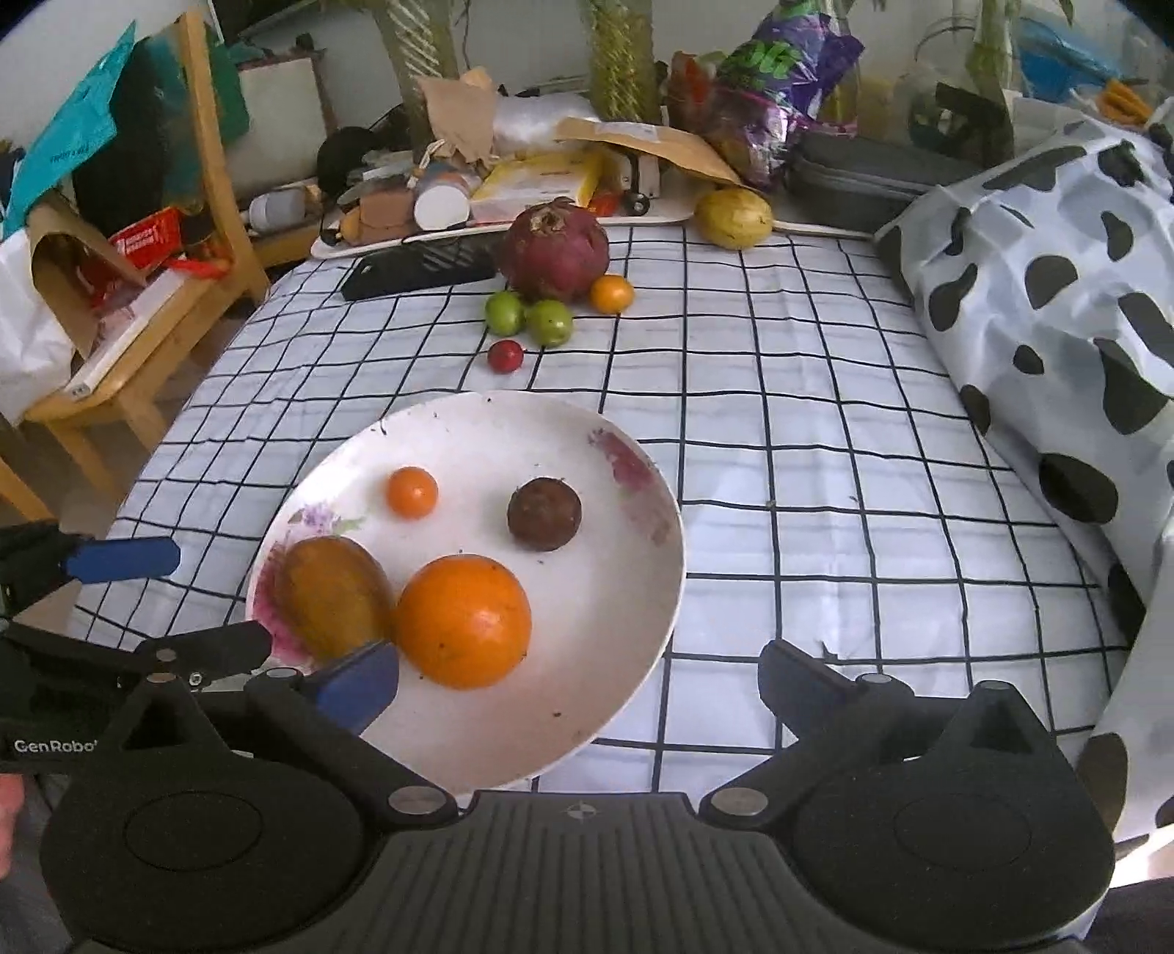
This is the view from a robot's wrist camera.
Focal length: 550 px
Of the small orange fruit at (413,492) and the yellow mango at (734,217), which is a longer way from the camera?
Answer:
the yellow mango
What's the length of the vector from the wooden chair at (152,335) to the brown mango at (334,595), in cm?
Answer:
71.6cm
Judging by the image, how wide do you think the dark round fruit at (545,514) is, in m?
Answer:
0.034m
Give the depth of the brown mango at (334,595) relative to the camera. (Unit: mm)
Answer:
210mm
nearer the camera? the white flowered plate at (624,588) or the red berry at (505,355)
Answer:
the white flowered plate
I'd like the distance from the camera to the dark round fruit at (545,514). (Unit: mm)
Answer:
240mm
